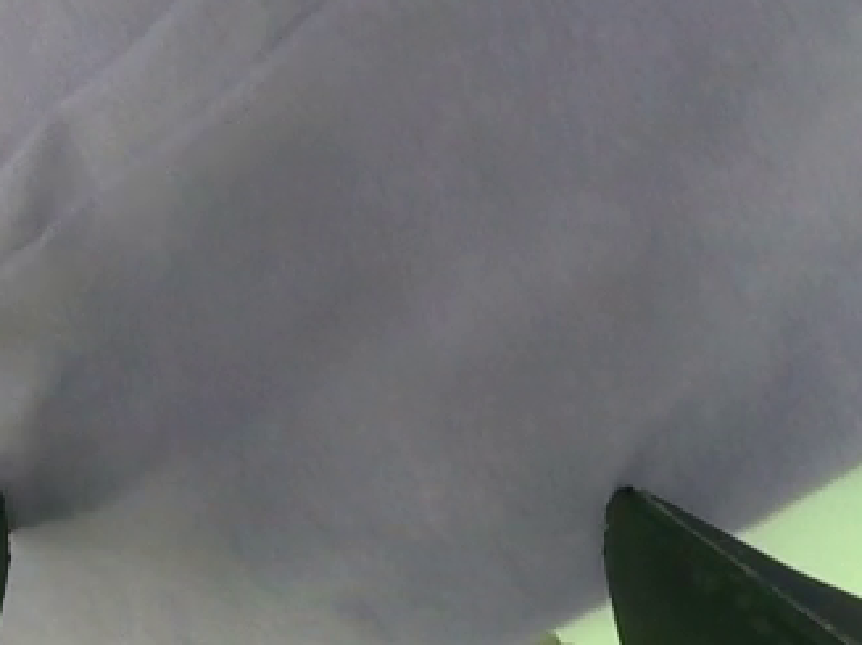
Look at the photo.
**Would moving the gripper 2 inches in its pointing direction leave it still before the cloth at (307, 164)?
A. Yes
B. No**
B

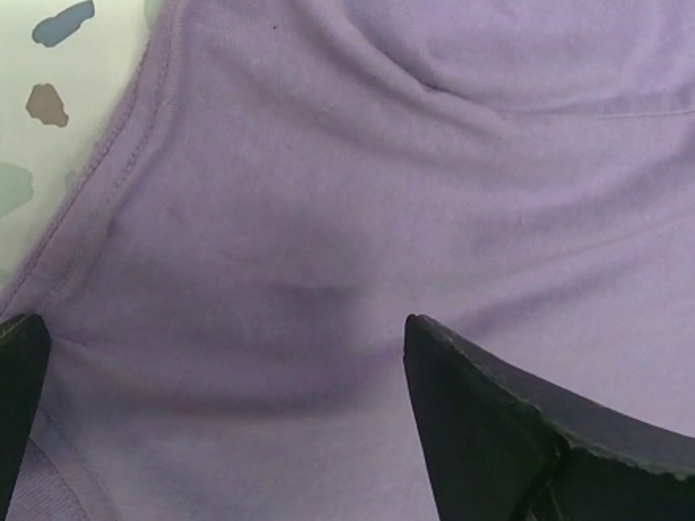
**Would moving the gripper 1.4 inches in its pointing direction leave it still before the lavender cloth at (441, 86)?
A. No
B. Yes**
B

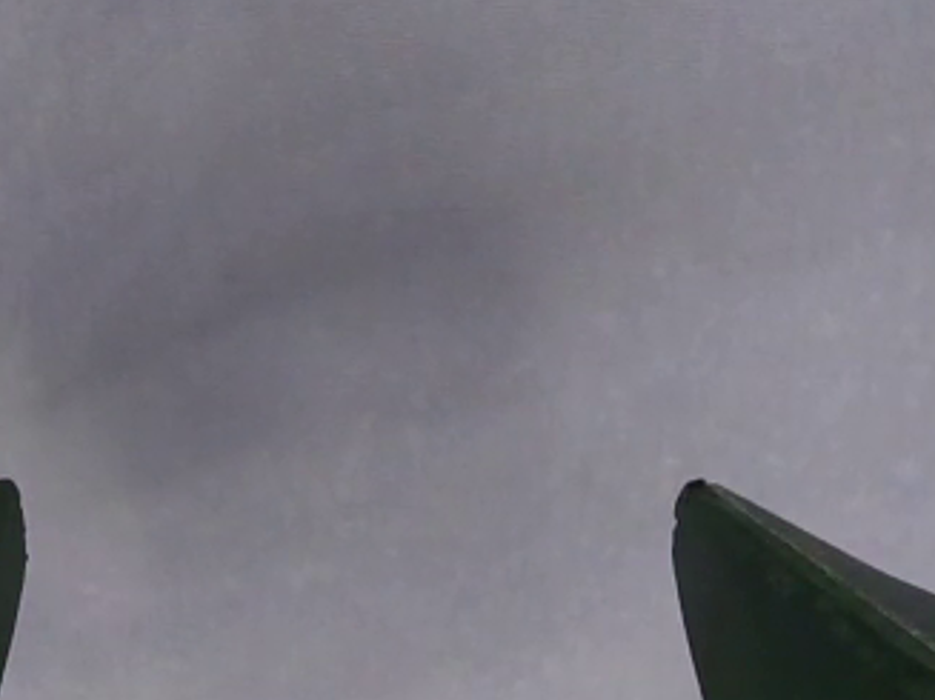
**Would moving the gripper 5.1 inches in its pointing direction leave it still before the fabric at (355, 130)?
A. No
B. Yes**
A

